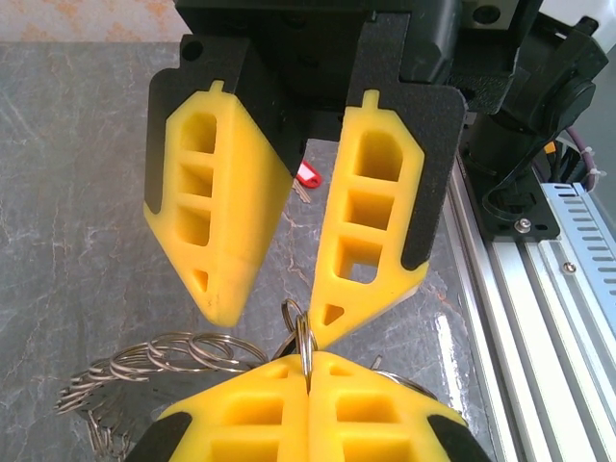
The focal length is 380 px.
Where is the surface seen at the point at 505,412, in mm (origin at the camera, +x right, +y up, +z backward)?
(143, -128, -265)

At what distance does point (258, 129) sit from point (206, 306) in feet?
0.169

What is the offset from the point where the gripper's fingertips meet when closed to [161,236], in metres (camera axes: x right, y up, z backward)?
(-0.040, 0.034, -0.009)

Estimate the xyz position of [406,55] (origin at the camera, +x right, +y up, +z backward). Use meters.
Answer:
(0.022, 0.038, -0.081)

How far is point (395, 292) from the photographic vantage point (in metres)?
0.086

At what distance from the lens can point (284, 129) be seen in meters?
0.126

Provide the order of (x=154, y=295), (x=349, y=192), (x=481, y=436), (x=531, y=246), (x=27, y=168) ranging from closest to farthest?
(x=349, y=192) → (x=481, y=436) → (x=154, y=295) → (x=531, y=246) → (x=27, y=168)

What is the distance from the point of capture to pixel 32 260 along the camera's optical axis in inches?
13.30

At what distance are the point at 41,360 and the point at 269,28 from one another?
0.307 metres

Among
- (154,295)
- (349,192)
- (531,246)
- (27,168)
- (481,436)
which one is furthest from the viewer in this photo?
(27,168)

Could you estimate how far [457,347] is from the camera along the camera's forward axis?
0.289 m

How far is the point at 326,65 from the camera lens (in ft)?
0.353

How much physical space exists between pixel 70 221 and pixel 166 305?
0.467 ft

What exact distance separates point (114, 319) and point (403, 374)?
0.232m

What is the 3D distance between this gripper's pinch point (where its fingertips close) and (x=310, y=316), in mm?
14

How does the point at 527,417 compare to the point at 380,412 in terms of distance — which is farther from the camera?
the point at 527,417

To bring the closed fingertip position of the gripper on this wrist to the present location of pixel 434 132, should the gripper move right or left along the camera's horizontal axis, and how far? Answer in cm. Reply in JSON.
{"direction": "right", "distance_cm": 2.7}

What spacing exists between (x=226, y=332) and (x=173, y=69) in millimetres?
236

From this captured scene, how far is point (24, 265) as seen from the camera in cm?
33.5

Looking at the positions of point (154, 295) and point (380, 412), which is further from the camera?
point (154, 295)

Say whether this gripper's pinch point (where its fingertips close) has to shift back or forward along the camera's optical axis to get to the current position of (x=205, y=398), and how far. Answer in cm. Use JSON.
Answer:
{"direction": "back", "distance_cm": 2.4}

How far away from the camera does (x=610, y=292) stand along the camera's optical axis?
31.5cm

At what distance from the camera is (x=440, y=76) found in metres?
0.081

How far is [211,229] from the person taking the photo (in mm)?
99

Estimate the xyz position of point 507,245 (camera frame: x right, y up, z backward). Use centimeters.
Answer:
(18.6, -1.3, -34.3)

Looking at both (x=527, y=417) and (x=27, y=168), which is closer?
(x=527, y=417)

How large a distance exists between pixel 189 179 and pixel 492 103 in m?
0.090
